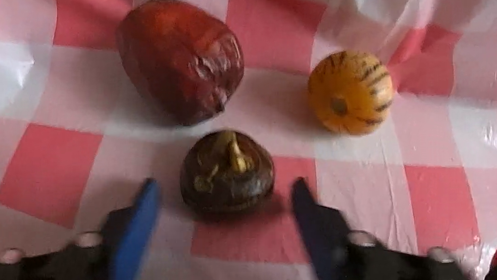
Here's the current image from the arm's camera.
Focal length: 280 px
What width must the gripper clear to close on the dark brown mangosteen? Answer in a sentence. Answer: To grasp the dark brown mangosteen, the gripper must open about 3.9 centimetres.
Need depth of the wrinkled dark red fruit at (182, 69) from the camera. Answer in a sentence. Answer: From where the picture was taken, the wrinkled dark red fruit at (182, 69) is about 12.0 centimetres away.
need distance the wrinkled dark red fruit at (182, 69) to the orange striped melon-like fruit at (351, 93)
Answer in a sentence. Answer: The distance from the wrinkled dark red fruit at (182, 69) to the orange striped melon-like fruit at (351, 93) is 7.9 centimetres.
